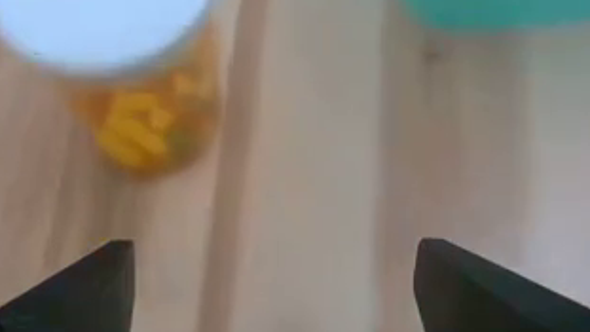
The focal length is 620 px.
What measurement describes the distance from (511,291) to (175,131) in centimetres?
8.8

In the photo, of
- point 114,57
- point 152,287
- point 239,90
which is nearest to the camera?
point 114,57

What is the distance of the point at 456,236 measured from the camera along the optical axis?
0.164m

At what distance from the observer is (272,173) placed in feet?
0.550

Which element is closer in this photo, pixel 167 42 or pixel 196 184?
pixel 167 42

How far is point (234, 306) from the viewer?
6.11 inches

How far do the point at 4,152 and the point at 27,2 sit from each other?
7.2 cm

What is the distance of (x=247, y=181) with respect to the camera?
6.57 inches

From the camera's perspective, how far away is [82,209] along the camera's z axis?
0.162 metres

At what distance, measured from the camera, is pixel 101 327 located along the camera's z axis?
8.2 cm

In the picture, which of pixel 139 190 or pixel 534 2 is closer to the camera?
pixel 139 190

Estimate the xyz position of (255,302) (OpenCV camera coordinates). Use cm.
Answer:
(-1.1, 3.4, 15.6)

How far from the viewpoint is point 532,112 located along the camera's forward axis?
0.580 feet

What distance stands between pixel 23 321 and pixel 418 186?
0.118m

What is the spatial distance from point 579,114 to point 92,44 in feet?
0.436

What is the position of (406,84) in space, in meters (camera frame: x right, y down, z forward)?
(0.031, -0.023, 0.179)

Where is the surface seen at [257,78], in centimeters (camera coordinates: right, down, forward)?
(-1.2, -2.5, 17.8)

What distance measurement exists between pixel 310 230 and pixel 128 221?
0.048 m

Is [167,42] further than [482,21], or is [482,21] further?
[482,21]

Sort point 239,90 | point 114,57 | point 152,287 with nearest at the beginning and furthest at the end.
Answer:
point 114,57
point 152,287
point 239,90

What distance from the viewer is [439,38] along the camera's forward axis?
0.185 m

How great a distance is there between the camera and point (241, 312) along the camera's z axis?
155 mm

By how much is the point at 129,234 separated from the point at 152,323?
0.024m
